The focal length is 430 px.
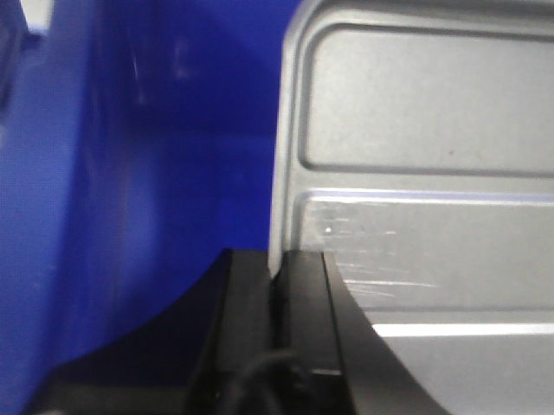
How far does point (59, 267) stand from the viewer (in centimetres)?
12.1

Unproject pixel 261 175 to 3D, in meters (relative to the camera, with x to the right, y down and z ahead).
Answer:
(-0.004, -0.010, 0.349)

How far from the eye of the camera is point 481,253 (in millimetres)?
140

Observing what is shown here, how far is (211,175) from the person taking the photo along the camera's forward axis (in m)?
0.343

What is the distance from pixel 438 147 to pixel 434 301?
4.9 centimetres

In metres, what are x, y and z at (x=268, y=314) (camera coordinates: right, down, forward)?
(0.000, 0.028, 0.093)

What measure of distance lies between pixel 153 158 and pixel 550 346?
0.284 metres

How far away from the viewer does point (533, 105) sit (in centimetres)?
13.4

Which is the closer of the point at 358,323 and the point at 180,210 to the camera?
the point at 358,323

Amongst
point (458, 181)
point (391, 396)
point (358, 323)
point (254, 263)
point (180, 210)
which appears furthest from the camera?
point (180, 210)

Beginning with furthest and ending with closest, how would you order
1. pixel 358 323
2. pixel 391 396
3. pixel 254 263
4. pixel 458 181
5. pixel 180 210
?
1. pixel 180 210
2. pixel 458 181
3. pixel 254 263
4. pixel 358 323
5. pixel 391 396

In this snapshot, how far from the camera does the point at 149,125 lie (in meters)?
0.342

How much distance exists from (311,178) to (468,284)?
0.063 meters

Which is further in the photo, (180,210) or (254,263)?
(180,210)

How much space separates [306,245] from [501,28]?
0.087m

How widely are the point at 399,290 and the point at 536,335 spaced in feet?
0.161

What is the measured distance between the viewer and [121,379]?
0.058 m

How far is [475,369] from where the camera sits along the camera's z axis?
0.451ft

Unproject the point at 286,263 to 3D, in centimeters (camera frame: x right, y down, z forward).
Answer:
(0.5, 1.9, 10.9)

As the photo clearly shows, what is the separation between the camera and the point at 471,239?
13.9cm

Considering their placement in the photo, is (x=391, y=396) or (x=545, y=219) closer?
(x=391, y=396)

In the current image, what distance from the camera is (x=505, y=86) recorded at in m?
0.132

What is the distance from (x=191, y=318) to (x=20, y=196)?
78 mm
